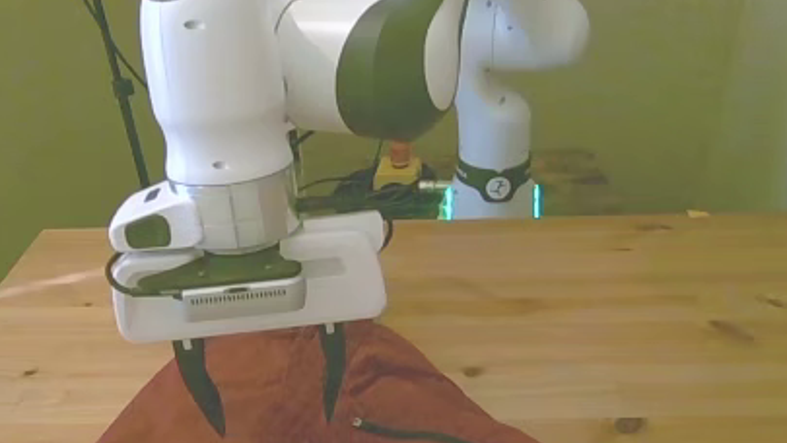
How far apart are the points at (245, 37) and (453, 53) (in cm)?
14.6
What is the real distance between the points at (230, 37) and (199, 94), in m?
0.039
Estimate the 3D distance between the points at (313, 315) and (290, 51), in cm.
19.1
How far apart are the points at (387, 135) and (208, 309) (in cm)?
18.4
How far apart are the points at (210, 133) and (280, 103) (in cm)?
5.3
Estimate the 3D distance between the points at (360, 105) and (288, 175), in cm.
6.9
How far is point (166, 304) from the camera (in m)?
0.557
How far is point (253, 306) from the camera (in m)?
0.564
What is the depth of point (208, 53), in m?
0.459
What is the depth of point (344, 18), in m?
0.507
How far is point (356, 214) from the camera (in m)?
0.555
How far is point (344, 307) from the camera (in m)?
0.571
